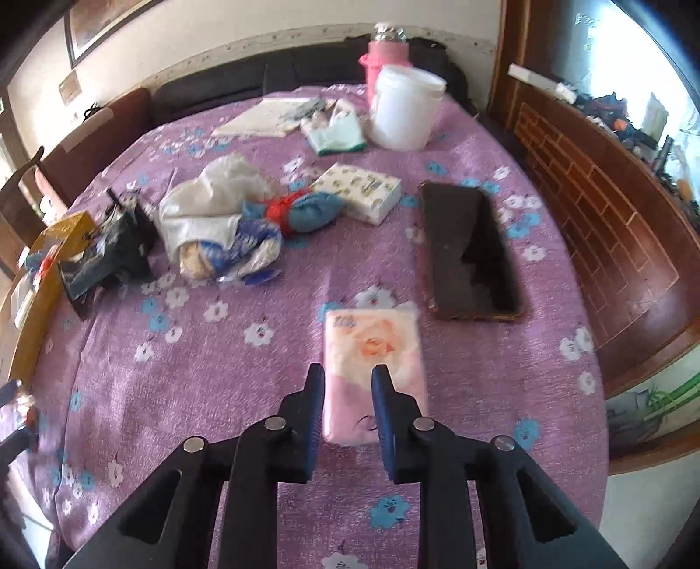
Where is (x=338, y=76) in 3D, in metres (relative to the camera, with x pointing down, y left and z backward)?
(-1.144, 0.041, -1.008)

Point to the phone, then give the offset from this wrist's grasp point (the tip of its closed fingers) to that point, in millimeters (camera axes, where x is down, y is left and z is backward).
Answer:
(470, 249), offset (-80, -101, -73)

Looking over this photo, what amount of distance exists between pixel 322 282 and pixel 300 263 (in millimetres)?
26

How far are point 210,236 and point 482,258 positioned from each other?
0.217m

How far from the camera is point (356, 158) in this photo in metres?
0.290

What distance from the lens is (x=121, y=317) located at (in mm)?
189

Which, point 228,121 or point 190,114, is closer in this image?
point 228,121

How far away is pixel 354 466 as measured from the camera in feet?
0.427

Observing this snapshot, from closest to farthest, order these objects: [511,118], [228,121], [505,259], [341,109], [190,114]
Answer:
[505,259] → [341,109] → [228,121] → [511,118] → [190,114]

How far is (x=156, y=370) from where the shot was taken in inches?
6.37

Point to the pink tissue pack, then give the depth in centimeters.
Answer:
[374, 354], 14.3 centimeters

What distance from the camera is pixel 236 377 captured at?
16.1 centimetres

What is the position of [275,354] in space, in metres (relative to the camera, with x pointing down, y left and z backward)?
(0.034, 0.046, -0.170)

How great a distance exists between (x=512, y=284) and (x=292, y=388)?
177 millimetres

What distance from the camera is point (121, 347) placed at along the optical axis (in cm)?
17.3

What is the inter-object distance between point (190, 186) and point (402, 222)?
0.191 m

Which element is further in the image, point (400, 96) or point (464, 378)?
point (400, 96)

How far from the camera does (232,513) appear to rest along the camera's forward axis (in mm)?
42

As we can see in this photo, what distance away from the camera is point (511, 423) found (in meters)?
0.135
